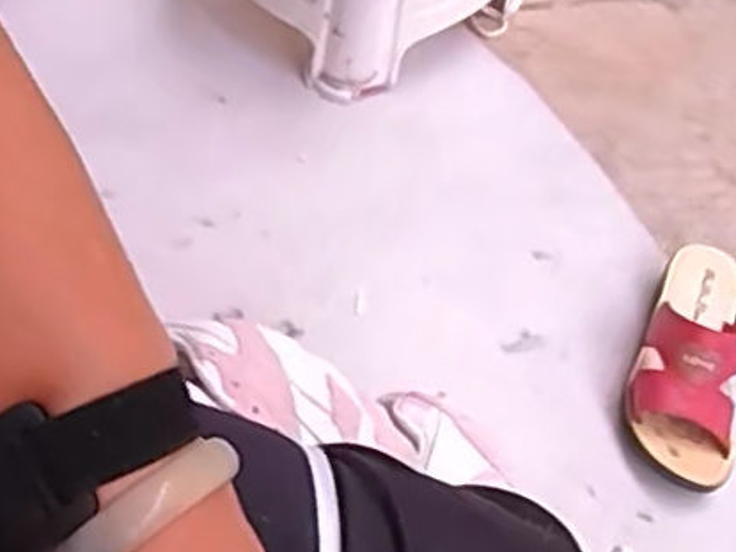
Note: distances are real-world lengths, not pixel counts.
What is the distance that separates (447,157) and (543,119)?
114 mm

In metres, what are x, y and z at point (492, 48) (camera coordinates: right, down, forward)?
(0.130, -0.241, 1.124)

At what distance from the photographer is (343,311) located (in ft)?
2.981

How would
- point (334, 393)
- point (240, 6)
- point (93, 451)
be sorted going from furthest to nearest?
point (240, 6) → point (334, 393) → point (93, 451)

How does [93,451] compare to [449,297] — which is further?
[449,297]

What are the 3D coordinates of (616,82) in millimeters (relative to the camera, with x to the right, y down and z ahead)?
(260, -204, 1126)

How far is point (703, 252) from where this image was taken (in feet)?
3.106

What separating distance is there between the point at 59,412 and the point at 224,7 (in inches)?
34.76

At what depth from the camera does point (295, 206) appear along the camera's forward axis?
0.972 metres

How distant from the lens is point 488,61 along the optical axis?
111.3 cm

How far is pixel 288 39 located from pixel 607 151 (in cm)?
33.9

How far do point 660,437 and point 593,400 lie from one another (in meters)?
0.062

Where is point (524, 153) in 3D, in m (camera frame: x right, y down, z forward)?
(0.151, -0.120, 1.034)

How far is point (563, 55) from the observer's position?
1.137m

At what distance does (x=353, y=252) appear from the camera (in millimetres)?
946

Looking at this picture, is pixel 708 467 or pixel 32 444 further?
pixel 708 467

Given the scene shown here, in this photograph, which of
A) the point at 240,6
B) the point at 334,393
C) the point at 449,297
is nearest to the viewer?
the point at 334,393

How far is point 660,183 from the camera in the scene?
3.448 ft

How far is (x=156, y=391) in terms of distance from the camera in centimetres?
28.0

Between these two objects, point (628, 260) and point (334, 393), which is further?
point (628, 260)

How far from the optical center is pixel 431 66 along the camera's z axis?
1103mm

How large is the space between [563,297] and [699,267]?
12.1 cm

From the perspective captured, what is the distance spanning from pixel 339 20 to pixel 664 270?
1.251 feet
